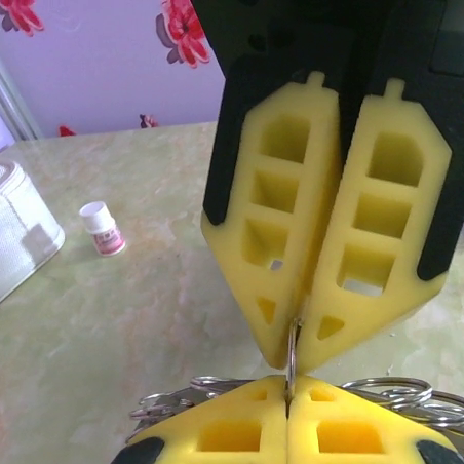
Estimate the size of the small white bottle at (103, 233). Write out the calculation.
Real span ≈ 5.6 cm
Opposite edges: (89, 203), (114, 254)
Span in pixels = sqrt((114 - 89)^2 + (254 - 203)^2) = 57 px
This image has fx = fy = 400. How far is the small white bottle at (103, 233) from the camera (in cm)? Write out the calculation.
Depth = focal length * real span / span in pixels = 400 * 5.6 / 57 = 39.3 cm
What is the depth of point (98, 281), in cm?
38.4
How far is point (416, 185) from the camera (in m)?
0.086
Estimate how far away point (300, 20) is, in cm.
9.3
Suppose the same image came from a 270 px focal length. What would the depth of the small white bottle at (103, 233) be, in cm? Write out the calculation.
Depth = focal length * real span / span in pixels = 270 * 5.6 / 57 = 26.5 cm
